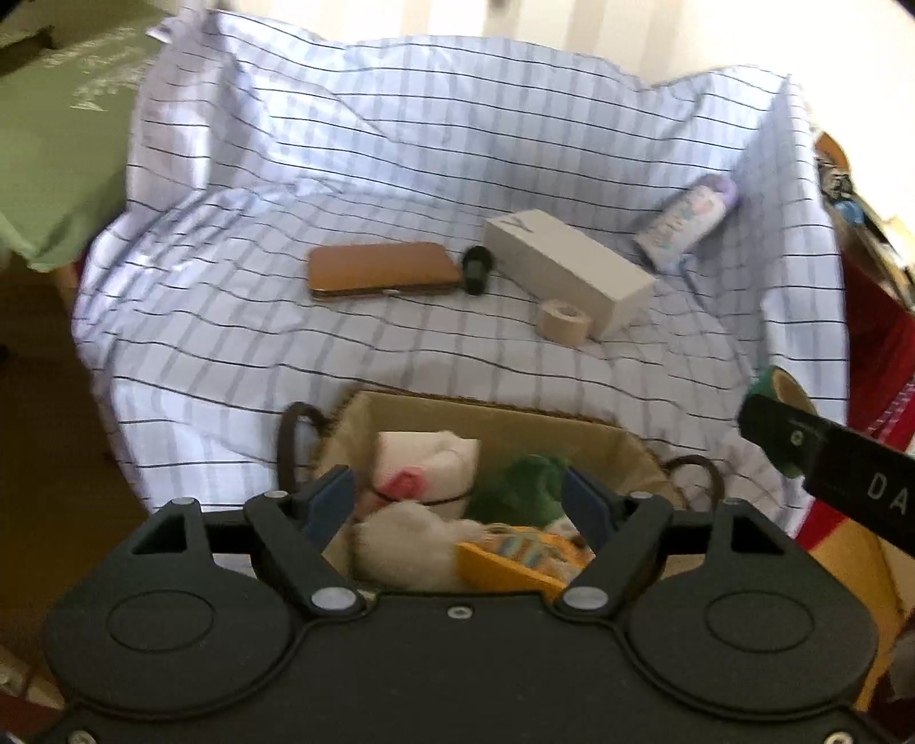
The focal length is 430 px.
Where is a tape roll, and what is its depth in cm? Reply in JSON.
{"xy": [564, 324], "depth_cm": 37.2}
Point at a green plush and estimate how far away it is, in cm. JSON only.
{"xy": [525, 497], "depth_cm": 28.1}
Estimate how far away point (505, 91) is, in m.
0.501
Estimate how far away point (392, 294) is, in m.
0.396
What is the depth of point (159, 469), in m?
0.295
